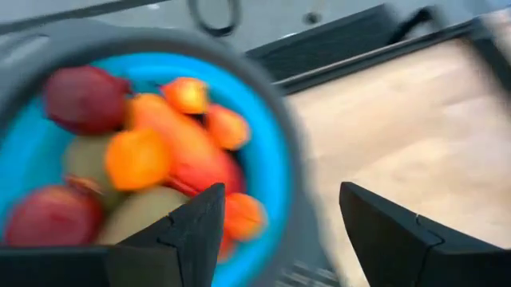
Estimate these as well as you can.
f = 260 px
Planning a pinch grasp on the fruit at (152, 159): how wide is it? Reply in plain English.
Around 3.9 cm across.
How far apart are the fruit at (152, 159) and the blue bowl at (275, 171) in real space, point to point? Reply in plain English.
Straight line: 8.5 cm.
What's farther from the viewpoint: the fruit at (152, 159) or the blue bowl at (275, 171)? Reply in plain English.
It would be the blue bowl.
